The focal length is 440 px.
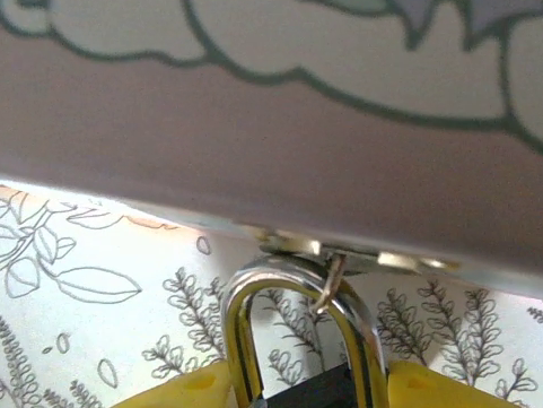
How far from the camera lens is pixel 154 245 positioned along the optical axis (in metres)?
0.108

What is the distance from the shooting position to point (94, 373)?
0.104m

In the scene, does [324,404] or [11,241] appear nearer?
[324,404]

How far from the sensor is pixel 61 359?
0.106 m

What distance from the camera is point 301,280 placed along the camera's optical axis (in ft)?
0.217

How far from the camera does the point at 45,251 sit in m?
0.111

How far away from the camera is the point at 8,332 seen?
0.109 m

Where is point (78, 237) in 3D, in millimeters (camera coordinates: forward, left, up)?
(111, 47, -8)

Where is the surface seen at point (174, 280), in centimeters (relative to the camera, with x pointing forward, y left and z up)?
(10.6, 2.3, -1.8)

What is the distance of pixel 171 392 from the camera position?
0.078 meters

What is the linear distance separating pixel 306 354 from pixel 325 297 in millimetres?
39

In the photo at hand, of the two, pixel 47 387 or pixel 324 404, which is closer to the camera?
pixel 324 404

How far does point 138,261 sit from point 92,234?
0.54 inches

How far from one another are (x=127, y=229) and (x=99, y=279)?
0.044ft

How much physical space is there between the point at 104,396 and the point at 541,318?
102 millimetres

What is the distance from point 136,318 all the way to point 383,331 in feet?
0.190

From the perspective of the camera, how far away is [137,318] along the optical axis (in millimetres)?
106

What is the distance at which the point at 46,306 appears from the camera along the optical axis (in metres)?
0.109

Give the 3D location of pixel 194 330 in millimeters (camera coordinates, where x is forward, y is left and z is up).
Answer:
(104, 18, -30)

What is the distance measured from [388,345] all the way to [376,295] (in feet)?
0.038

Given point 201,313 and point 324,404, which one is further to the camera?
point 201,313
